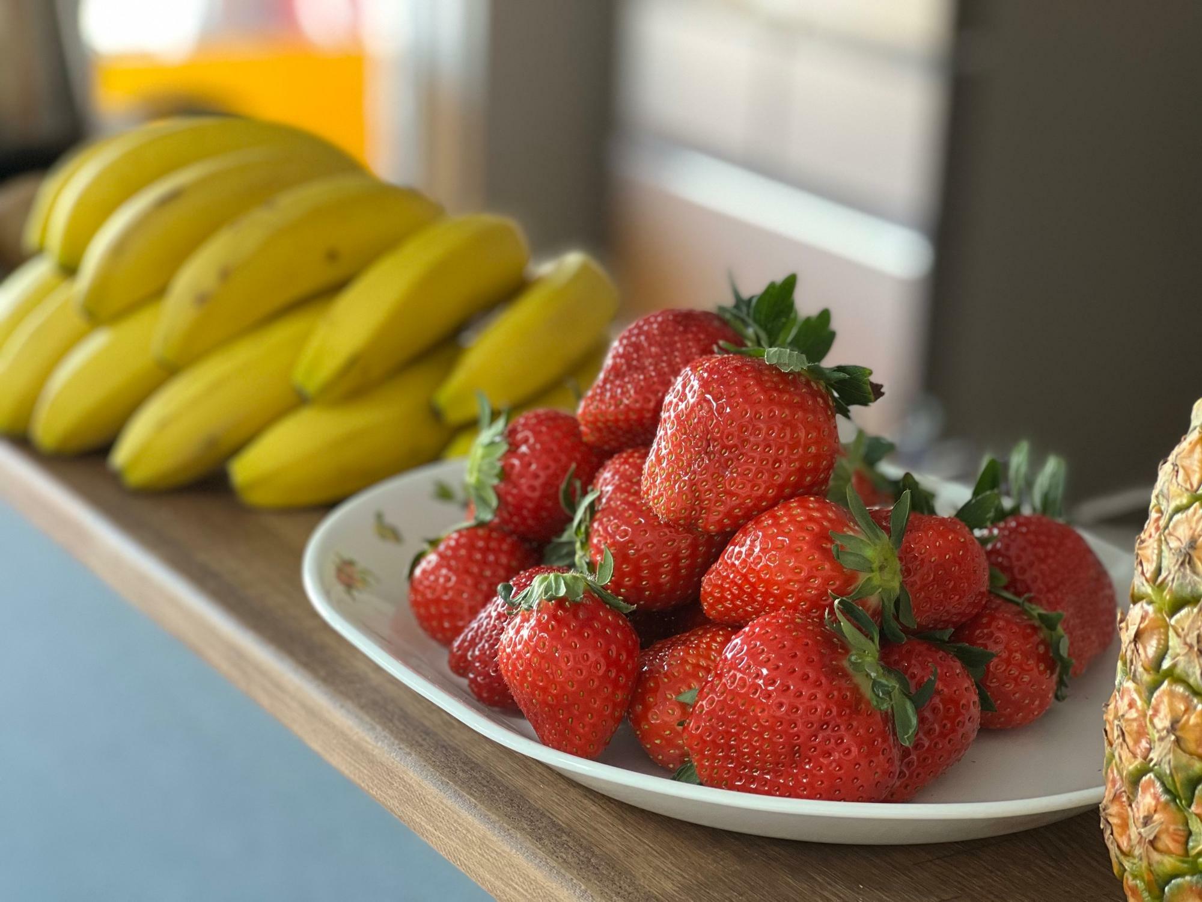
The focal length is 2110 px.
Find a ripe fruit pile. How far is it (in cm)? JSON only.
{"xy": [751, 570], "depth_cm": 56.5}
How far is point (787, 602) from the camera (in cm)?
56.1
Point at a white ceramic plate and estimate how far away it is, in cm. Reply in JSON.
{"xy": [626, 774], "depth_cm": 55.7}
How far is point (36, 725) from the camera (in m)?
0.776
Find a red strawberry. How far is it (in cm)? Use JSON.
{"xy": [752, 418], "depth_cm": 56.8}
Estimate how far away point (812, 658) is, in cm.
54.1
